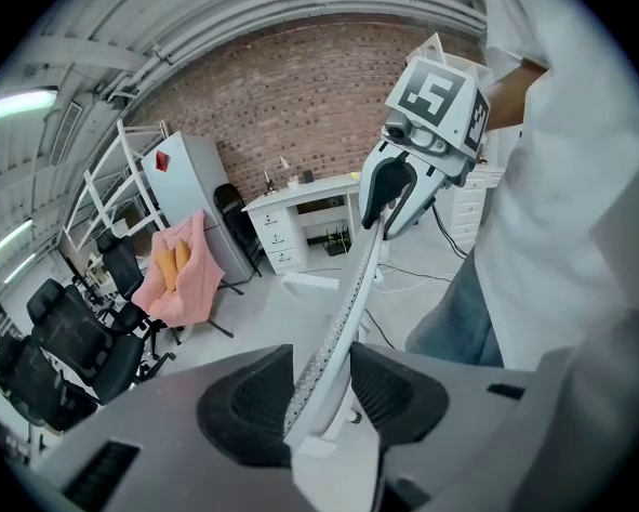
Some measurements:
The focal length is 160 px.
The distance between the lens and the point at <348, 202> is 4.2 ft.
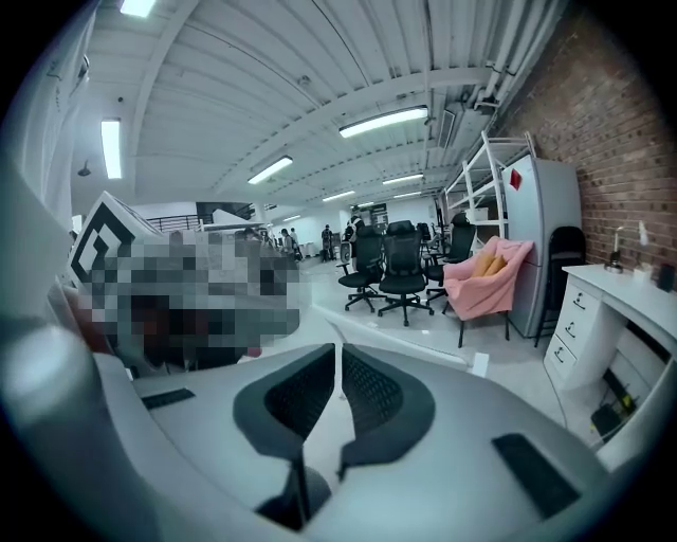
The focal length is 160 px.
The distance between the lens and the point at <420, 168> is 14.4 ft.
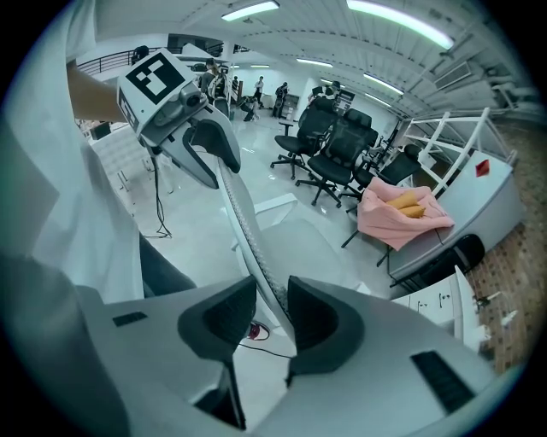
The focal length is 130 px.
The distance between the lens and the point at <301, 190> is 5.5 ft.
